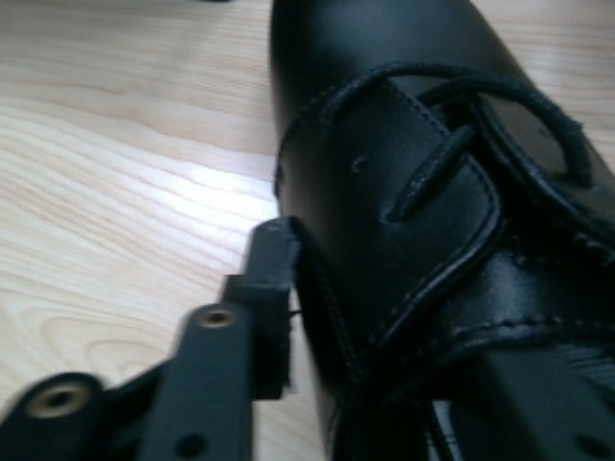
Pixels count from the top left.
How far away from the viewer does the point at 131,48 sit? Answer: About 0.246 m.
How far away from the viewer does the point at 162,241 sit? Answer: About 0.198 m.
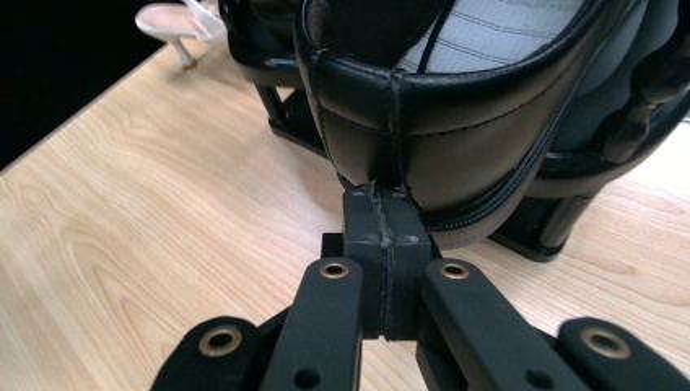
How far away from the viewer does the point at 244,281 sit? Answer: About 0.271 m.
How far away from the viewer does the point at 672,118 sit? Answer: About 0.146 m.
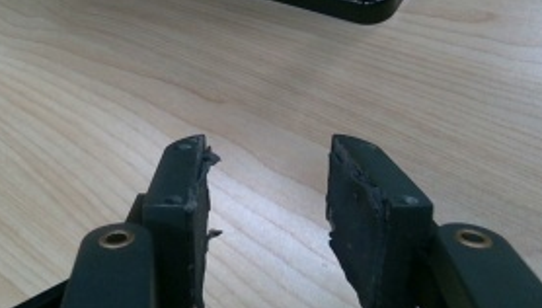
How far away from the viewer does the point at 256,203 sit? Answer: About 0.170 m.
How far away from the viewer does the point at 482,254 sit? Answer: About 0.068 m.
